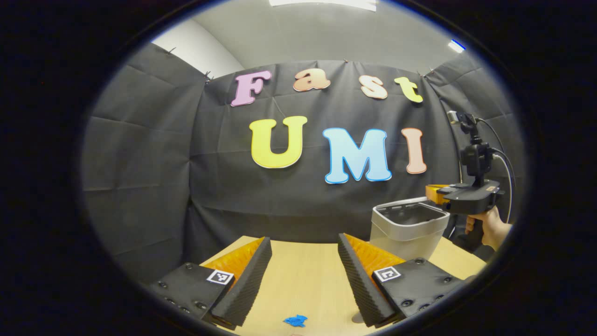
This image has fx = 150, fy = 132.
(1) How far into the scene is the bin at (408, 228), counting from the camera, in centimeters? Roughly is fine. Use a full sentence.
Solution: The image puts the bin at (408, 228) at a depth of 27 cm.
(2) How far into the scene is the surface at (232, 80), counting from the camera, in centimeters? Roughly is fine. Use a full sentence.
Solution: The image puts the surface at (232, 80) at a depth of 85 cm.
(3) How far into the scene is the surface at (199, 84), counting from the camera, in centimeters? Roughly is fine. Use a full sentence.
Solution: The image puts the surface at (199, 84) at a depth of 83 cm.
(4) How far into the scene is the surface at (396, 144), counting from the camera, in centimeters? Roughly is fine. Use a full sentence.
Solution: The image puts the surface at (396, 144) at a depth of 66 cm.
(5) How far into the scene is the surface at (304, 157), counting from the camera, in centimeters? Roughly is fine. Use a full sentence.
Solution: The image puts the surface at (304, 157) at a depth of 77 cm.
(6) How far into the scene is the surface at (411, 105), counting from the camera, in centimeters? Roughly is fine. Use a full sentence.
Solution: The image puts the surface at (411, 105) at a depth of 62 cm.
